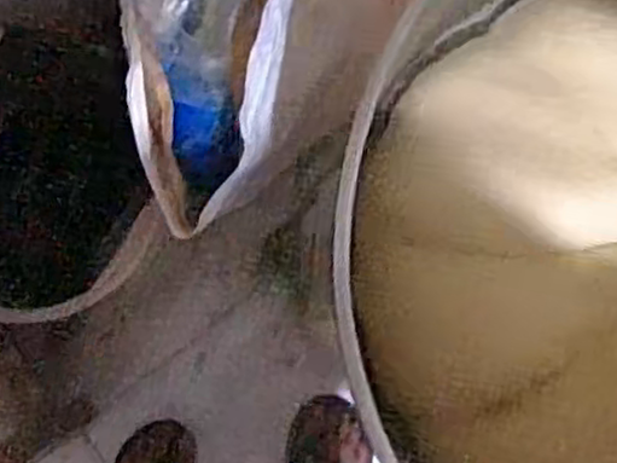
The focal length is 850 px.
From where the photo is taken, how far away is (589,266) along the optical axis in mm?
626

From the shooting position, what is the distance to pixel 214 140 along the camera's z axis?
675mm

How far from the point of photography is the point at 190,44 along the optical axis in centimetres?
63.7

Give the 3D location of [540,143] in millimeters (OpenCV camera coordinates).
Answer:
(150, -59, 619)

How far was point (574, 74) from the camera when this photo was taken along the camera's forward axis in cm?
59.9

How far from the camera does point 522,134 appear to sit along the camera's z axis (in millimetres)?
624

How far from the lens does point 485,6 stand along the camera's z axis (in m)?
0.70

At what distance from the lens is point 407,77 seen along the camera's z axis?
0.71 meters

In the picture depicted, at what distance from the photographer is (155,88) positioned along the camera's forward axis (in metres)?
0.62

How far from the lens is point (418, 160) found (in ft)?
2.19
